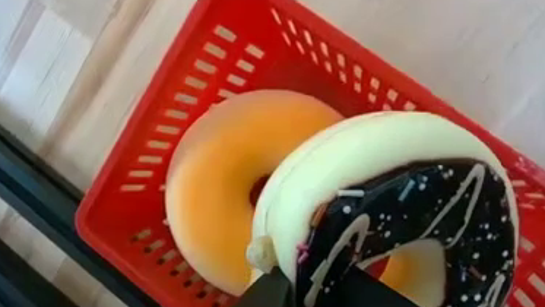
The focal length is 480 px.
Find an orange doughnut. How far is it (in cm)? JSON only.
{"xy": [224, 182], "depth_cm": 17.6}
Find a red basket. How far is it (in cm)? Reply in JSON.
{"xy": [237, 63], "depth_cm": 17.8}
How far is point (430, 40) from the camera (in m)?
0.192
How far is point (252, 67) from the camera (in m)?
0.183
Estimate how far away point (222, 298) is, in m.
0.190
